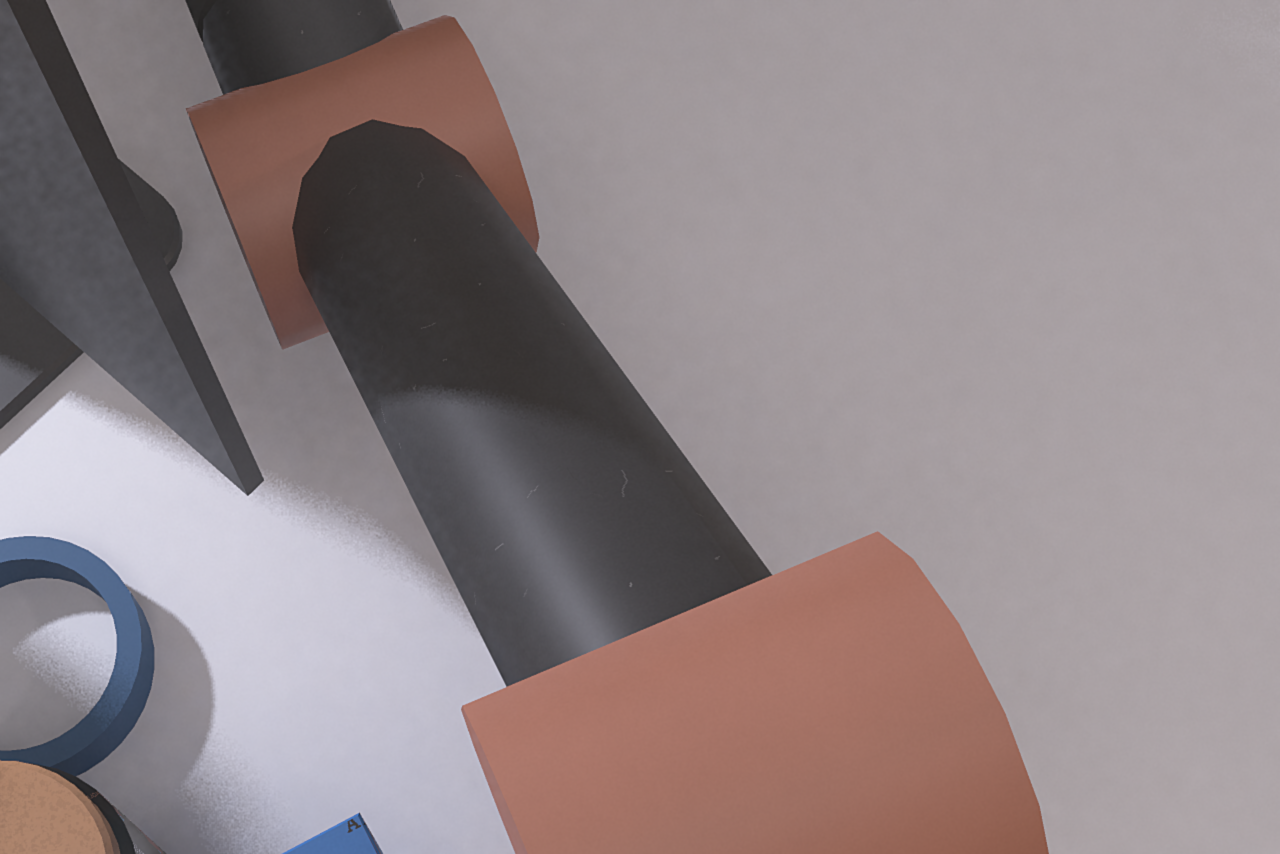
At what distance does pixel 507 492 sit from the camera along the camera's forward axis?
46.7 centimetres

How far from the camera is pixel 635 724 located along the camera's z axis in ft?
1.240

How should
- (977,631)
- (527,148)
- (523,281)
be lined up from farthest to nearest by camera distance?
(527,148) > (977,631) > (523,281)

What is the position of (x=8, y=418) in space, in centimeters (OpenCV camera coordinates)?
(-26.0, -0.4, 83.9)

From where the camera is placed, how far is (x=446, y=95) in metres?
0.639

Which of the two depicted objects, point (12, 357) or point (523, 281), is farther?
point (12, 357)

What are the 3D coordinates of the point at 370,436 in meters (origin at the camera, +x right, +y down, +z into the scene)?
(-0.111, 0.004, 0.842)

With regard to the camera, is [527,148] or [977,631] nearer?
[977,631]

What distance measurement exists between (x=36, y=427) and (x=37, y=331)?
0.040 metres

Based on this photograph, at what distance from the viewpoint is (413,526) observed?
82.7 cm

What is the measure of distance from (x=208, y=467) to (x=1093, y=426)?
0.365 metres

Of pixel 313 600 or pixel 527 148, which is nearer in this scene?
pixel 313 600

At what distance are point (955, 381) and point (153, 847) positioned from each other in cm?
37.4

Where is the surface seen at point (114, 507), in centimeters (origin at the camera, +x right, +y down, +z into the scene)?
(-21.4, 3.3, 82.9)

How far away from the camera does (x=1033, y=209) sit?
2.903 ft

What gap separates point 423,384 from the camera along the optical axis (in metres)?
0.517

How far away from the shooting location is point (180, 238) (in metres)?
0.870

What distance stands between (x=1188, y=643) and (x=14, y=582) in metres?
0.469

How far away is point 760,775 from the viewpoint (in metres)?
0.371

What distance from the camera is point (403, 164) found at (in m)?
0.606

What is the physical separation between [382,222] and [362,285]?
2.3cm

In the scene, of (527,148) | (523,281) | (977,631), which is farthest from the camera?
(527,148)

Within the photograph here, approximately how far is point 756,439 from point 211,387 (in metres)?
0.280
